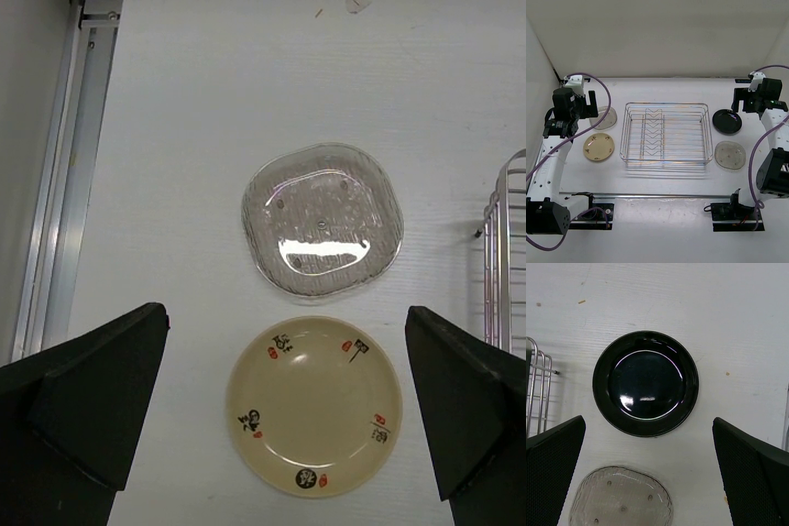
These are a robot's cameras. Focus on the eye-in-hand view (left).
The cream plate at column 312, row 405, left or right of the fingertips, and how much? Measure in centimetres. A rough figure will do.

Right by 2 centimetres

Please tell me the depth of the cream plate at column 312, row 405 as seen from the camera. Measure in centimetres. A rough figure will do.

38 centimetres

